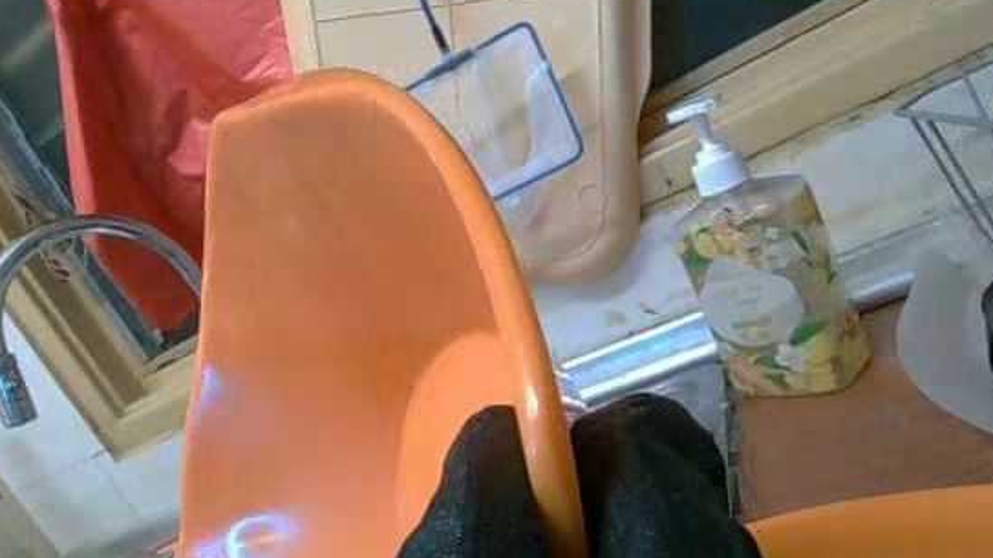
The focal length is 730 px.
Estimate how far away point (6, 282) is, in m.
0.559
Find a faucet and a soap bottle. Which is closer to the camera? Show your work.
Faucet: at (0, 366), depth ≈ 56.1 cm
Soap bottle: at (752, 246), depth ≈ 41.6 cm
Comparison: 41.6 < 56.1
Closer: soap bottle
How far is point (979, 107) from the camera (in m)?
0.451
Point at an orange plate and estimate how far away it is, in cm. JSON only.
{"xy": [370, 319], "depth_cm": 19.9}
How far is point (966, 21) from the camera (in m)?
0.461
